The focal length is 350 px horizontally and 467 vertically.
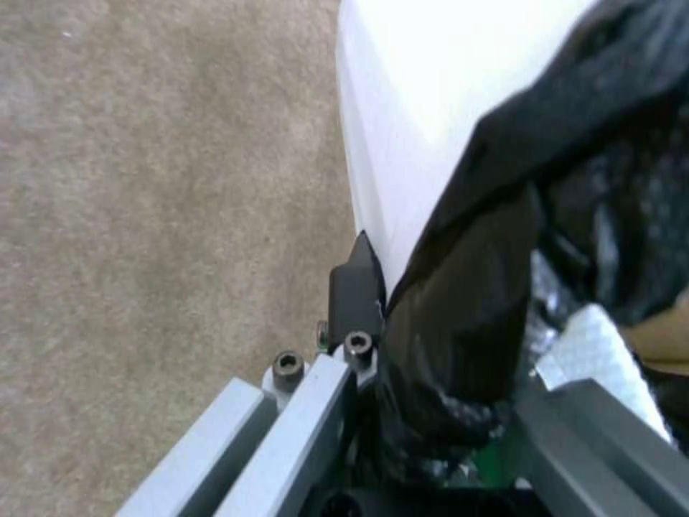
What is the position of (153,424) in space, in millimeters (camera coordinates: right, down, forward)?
(-165, 111, 304)

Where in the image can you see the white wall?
[423,108]

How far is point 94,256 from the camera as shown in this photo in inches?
11.62

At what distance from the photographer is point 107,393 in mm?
288

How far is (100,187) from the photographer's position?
1.001 ft

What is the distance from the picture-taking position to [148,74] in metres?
0.340

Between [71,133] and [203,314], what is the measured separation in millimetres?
160

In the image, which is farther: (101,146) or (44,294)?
(101,146)

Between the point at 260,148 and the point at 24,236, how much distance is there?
21.6 cm

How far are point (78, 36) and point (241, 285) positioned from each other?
0.220 m

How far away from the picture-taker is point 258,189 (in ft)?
1.287

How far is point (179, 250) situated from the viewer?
336 millimetres

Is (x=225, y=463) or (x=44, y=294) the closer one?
(x=225, y=463)

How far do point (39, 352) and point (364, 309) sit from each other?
289 mm

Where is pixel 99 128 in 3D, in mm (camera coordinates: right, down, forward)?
(-217, -85, 310)

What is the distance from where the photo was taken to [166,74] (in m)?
0.350

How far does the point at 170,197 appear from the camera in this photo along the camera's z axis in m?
0.337

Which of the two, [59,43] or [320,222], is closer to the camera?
[59,43]
